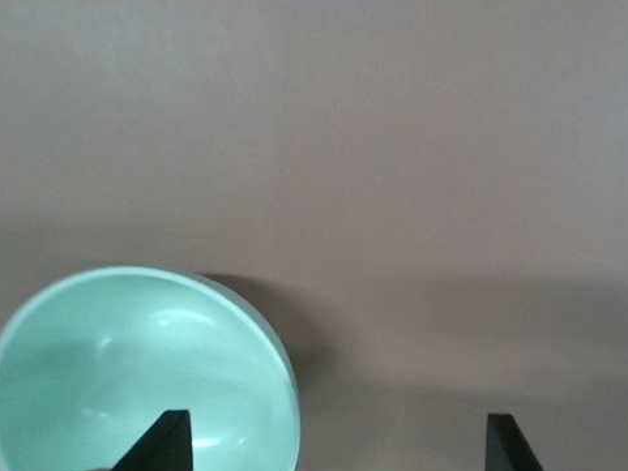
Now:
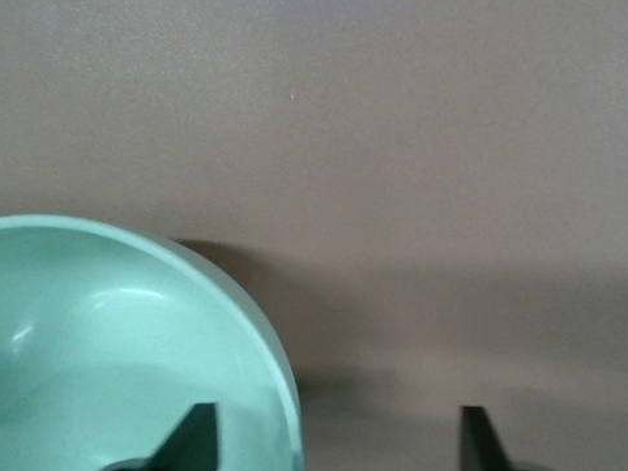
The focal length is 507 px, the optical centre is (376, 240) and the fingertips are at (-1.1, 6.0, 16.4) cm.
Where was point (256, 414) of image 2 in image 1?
[266, 400]
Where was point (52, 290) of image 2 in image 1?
[121, 313]
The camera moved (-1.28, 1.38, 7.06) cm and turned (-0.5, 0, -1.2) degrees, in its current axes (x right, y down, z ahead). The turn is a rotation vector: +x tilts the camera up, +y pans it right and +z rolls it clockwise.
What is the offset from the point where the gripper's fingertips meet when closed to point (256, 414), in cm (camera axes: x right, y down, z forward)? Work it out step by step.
Same point in image 1: (266, 400)
Lens distortion: small
Without the rotation = (266, 400) rotated by (0.5, 0, 1.2) degrees = (263, 393)
Shift in y = 393 − 414 = -21 px
Pixels from centre = 393 − 240 = 153 px
Depth = (focal length × move down − pixels from centre × move ahead) / shift = (507 × 1.38 − 153 × 7.06) / (-21) = (699.66 − 1080.18) / (-21) = -380.52 / (-21) = 18.1 cm
Right of the camera = (x − centre x) × depth / focal length = (256 − 376) × 18.1 / 507 = -4.3 cm
Down from the camera = (y − centre y) × depth / focal length = (414 − 240) × 18.1 / 507 = 6.2 cm
From the fingertips = (right, down, depth) − fingertips = (-4.3, 6.2, 18.1) − (-1.1, 6.0, 16.4) = (-3.2, 0.2, 1.7) cm
Is that point where the fingertips would close? no
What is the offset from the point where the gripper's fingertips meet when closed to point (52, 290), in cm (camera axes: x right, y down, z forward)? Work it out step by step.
Same point in image 1: (121, 313)
Lens distortion: small
Without the rotation = (121, 313) rotated by (0.5, 0, 1.2) degrees = (120, 303)
Shift in x = 120 − 52 = 68 px
Pixels from centre = 120 − 376 = -256 px
Depth = (focal length × move right − pixels from centre × move ahead) / shift = (507 × (-1.28) − (-256) × 7.06) / 68 = (-648.96 − (-1807.36)) / 68 = 1158.4 / 68 = 17.0 cm
Right of the camera ≈ -11.0 cm
Down from the camera ≈ 1.7 cm
From the fingertips = (right, down, depth) − fingertips = (-11.0, 1.7, 17.0) − (-1.1, 6.0, 16.4) = (-9.9, -4.3, 0.6) cm
Is that point where the fingertips would close? no
